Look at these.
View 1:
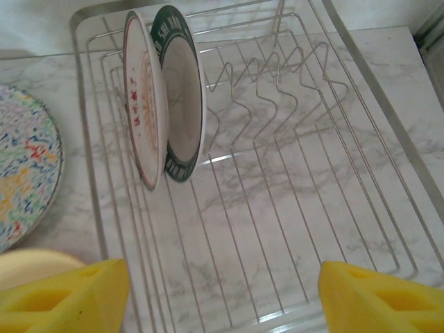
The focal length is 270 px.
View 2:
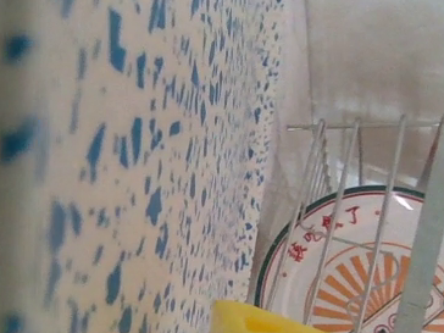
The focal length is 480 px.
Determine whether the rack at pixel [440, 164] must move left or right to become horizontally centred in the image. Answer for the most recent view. left
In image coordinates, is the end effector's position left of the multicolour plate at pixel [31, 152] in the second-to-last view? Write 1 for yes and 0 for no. 0
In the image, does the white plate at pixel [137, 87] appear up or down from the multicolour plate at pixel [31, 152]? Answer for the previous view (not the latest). up
